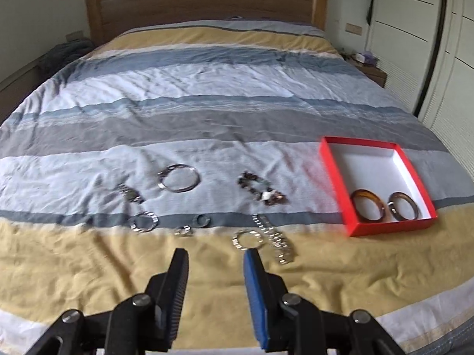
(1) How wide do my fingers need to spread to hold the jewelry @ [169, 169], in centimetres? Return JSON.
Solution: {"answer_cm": 7.4}
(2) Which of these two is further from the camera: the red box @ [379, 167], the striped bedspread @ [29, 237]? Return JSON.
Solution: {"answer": "red box"}
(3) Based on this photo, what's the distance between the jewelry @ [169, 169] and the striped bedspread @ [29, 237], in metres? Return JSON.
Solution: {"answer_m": 0.290}
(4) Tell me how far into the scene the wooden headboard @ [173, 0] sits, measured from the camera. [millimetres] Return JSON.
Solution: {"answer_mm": 1288}
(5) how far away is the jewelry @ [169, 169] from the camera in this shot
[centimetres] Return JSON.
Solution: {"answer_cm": 42.6}
